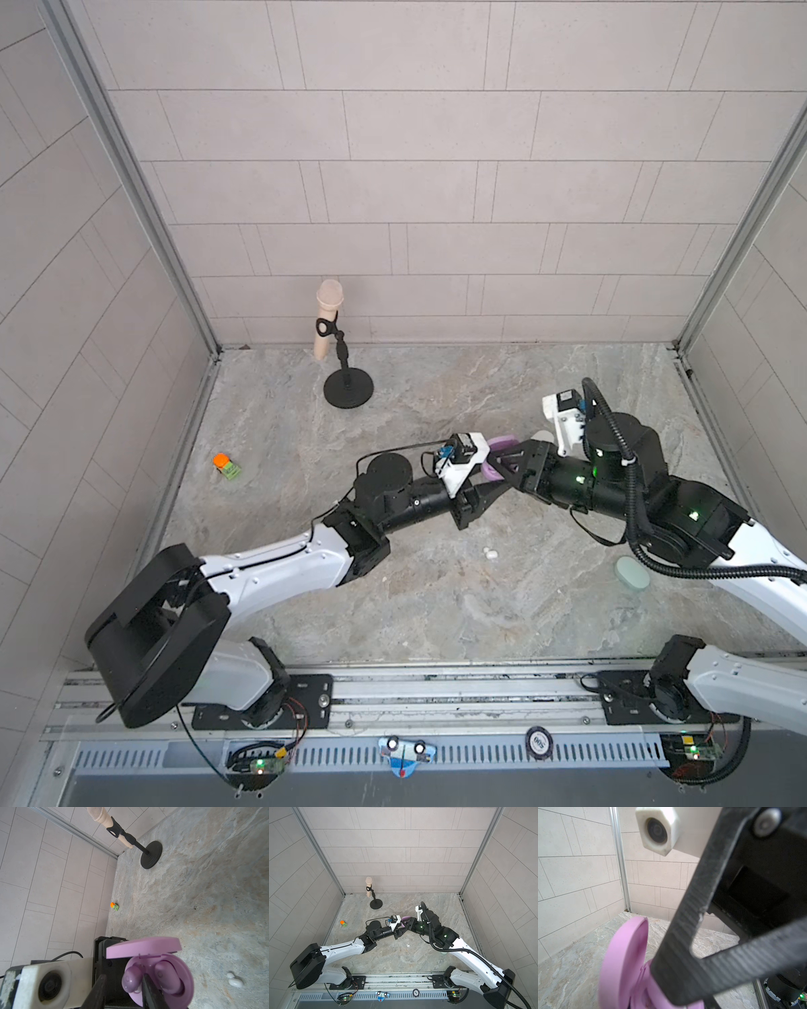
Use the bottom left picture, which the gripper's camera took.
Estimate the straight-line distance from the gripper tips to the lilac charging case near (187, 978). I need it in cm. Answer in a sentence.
The gap between the jaw tips and the lilac charging case near (187, 978) is about 5.0 cm.
